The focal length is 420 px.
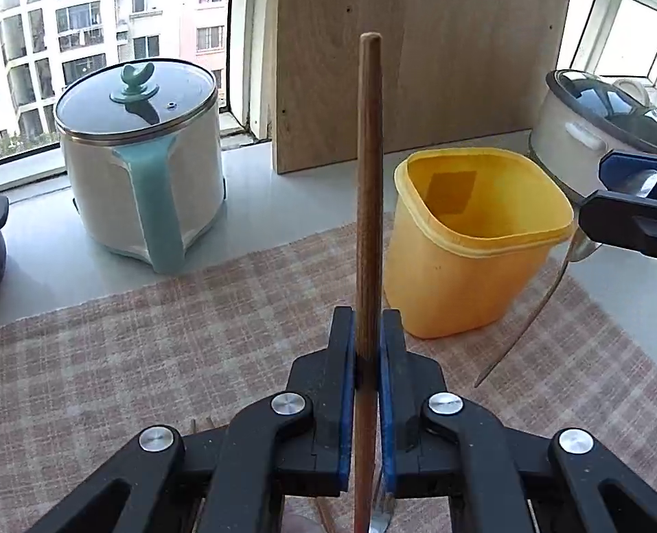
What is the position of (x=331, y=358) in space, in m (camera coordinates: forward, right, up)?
(0.098, 0.000, -0.022)

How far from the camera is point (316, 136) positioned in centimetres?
52.1

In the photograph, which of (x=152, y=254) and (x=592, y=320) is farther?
(x=592, y=320)

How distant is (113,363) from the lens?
0.330m

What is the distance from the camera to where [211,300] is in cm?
38.9

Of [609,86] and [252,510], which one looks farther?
[609,86]

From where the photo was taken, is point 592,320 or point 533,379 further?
point 592,320

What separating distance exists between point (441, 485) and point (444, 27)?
580mm

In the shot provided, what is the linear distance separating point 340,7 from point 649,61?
1.470 meters

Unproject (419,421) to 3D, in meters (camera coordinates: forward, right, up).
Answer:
(0.079, 0.018, -0.031)

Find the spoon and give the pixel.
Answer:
(583,247)

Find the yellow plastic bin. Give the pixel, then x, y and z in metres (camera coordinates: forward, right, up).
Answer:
(471,240), at (0.273, 0.097, 0.016)

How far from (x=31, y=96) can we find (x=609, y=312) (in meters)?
0.775

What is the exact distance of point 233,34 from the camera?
487 mm

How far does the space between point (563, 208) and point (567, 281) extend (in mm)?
166

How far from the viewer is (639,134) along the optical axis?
45.7 centimetres

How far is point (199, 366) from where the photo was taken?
34.2 centimetres

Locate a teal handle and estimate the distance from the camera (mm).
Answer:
(142, 171), 302 mm

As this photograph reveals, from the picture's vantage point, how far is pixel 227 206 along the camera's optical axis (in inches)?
18.92

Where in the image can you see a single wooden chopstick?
(369, 219)

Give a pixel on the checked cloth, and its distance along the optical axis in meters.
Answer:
[101,357], 0.331 meters

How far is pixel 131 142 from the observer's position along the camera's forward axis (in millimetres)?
307
